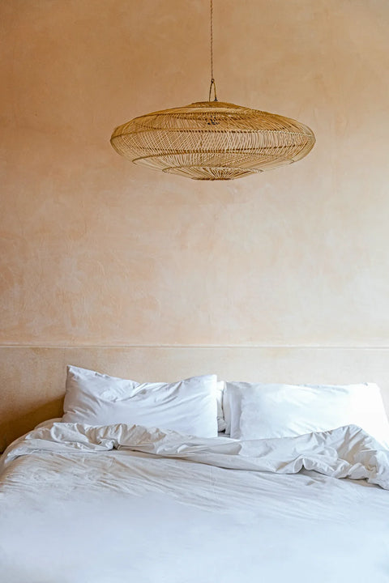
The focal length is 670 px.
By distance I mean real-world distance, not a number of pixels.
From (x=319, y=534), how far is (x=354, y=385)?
161 cm

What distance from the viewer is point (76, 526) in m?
2.23

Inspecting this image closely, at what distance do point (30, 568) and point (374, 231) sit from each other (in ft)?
8.96

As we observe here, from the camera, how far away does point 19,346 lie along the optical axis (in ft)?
12.5

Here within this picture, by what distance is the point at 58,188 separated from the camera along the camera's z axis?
388 cm

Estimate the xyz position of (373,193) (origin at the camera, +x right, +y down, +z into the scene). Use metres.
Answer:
(1.04, -0.57, 3.92)

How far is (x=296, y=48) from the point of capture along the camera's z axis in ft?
12.9

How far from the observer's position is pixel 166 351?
3846 mm

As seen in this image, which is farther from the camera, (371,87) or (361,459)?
(371,87)

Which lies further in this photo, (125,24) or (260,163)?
(125,24)

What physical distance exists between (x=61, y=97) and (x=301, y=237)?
1.60 m

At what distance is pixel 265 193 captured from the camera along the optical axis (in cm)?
393

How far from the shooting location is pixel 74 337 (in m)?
3.85

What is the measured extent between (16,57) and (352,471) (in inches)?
114

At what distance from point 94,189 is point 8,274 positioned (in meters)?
0.69

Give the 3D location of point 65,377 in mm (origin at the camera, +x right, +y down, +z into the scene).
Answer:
(-736, 491, 3824)

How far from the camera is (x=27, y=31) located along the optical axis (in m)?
3.85

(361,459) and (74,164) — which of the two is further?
(74,164)

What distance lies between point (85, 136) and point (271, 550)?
2.63m

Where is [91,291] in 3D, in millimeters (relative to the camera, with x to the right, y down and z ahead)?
(-594, -2, 3861)

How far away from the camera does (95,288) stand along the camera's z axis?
3863 mm
